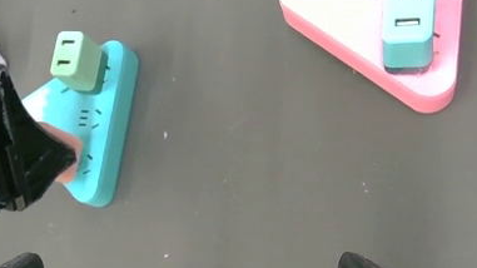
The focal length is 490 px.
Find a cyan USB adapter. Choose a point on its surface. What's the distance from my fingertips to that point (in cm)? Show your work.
Where the fingertips would meet: pixel (190, 262), depth ≈ 14.9 cm
Cyan USB adapter: pixel (410, 3), depth ≈ 26.0 cm
Ahead = object depth − fingertip depth = 26.0 − 14.9 = 11.1 cm
Right of the fingertips ≈ 11.5 cm
Down from the fingertips ≈ -12.3 cm
Straight-line distance = √(ahead² + right² + down²) = √(11.1² + 11.5² + (-12.3)²) = 20.2 cm
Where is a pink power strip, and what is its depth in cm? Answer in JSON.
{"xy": [332, 0], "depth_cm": 32.4}
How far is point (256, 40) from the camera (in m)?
0.40
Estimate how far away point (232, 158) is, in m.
0.39
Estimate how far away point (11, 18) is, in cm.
60.2
